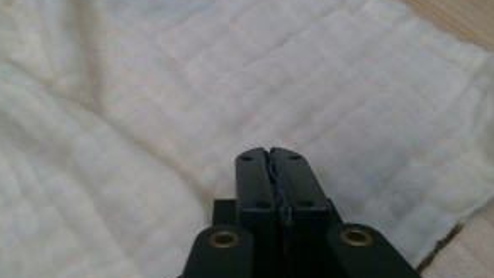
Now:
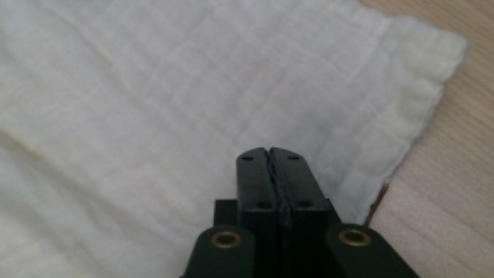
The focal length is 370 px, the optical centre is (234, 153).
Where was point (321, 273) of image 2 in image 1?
on the gripper
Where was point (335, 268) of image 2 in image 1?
on the gripper
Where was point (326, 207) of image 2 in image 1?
on the gripper
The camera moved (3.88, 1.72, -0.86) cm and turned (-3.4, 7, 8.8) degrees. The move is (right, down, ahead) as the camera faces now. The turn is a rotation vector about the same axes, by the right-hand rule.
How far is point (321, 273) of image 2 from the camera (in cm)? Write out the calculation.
Same point in image 1: it moves with the camera, so can't triangulate
Depth by eye ≈ 7.5 cm
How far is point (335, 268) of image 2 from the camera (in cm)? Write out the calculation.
Same point in image 1: it moves with the camera, so can't triangulate
Depth by eye ≈ 6.6 cm
